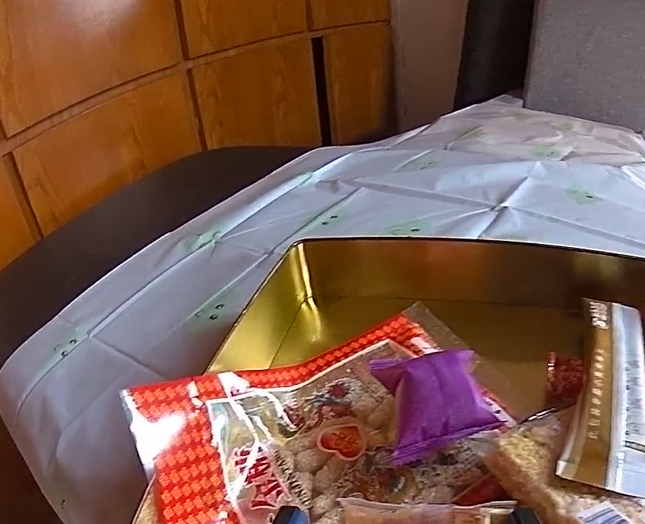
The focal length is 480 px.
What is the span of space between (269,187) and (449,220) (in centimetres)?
25.1

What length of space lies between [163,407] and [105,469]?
10.5cm

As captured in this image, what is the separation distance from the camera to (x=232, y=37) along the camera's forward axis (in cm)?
95.6

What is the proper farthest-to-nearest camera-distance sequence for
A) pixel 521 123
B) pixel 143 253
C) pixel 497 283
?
pixel 521 123 → pixel 143 253 → pixel 497 283

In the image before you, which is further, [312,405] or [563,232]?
[563,232]

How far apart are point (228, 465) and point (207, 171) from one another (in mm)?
598

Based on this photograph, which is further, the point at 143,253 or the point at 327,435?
the point at 143,253

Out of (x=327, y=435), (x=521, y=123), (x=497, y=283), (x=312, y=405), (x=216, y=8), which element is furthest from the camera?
(x=216, y=8)

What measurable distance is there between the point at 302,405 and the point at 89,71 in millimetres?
746

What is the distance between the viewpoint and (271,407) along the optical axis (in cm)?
26.0

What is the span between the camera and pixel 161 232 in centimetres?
57.1

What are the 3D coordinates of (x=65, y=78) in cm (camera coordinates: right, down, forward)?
(-43.7, -33.6, 69.3)

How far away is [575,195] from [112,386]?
50.0 centimetres

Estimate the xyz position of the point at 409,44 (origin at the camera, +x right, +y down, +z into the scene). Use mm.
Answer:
(237, -707, 1406)

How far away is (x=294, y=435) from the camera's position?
0.249m

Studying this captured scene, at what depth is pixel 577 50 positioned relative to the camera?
881 millimetres

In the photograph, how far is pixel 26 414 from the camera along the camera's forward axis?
1.102 ft

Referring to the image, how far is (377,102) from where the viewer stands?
142.2 cm

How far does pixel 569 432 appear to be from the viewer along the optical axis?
0.184m

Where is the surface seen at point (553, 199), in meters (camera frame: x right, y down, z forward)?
(0.246, -0.080, 0.483)

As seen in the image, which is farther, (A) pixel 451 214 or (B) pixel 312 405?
(A) pixel 451 214

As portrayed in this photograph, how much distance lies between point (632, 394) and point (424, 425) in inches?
4.27

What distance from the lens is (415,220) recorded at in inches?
18.77
